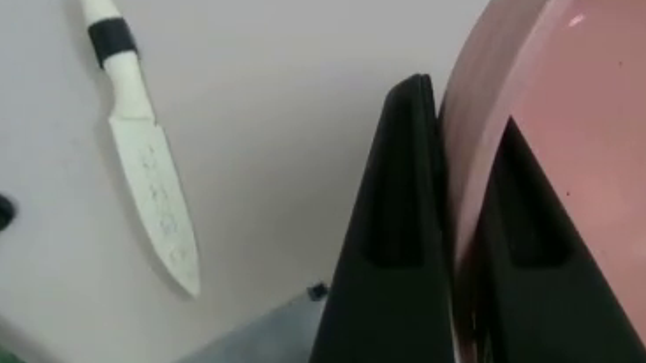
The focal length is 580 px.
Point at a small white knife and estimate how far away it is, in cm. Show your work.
Position in the image: (141, 140)
Edge pixels: (116, 147), (162, 134)
Size in the image = √((162 - 116)² + (147 - 134)²) = 48 px
Real size ≈ 2.6 cm
Depth = focal length · real size / size in the image = 580 · 2.6 / 48 = 31.4 cm
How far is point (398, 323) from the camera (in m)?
0.07
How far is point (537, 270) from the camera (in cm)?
7.6
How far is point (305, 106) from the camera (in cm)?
39.9
